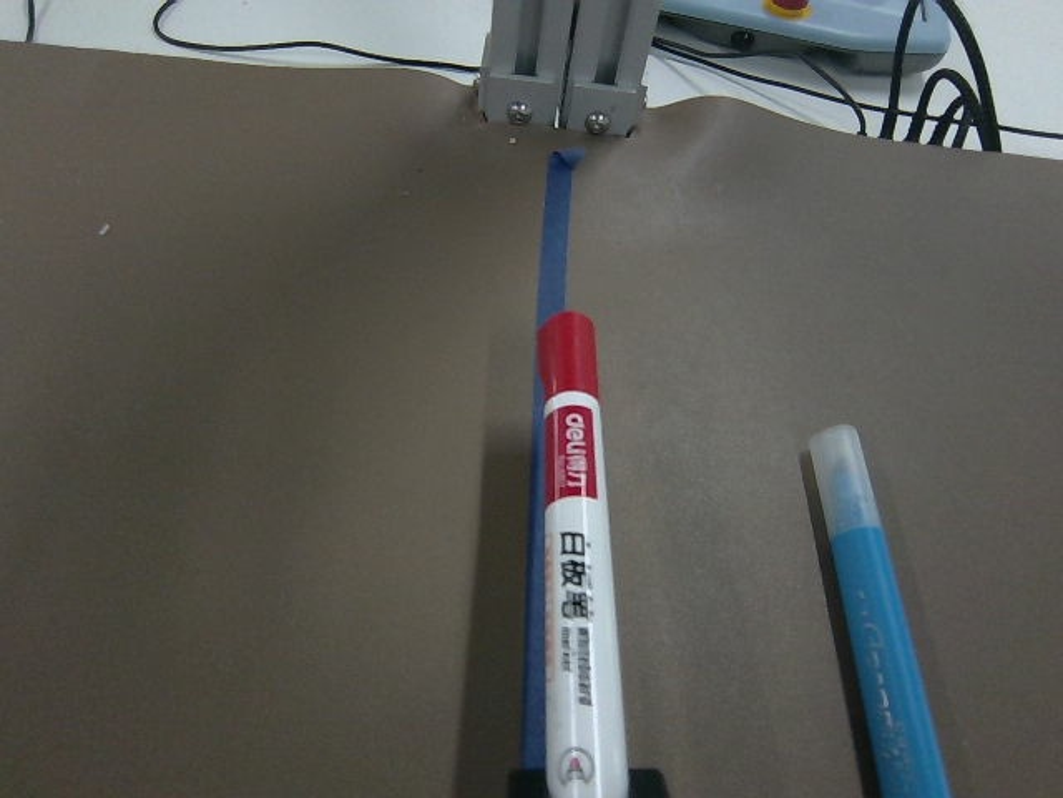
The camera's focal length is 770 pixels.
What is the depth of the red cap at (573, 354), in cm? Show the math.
Physical span ~ 1.6 cm
Endpoints: (538, 354), (595, 354)
Span in the image = 595 - 538 = 57 px
Depth = focal length * physical span / span in the image = 770 * 1.6 / 57 = 21.6 cm
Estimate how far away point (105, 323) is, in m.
0.253
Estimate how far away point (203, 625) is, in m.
0.200
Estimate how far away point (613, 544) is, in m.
0.225
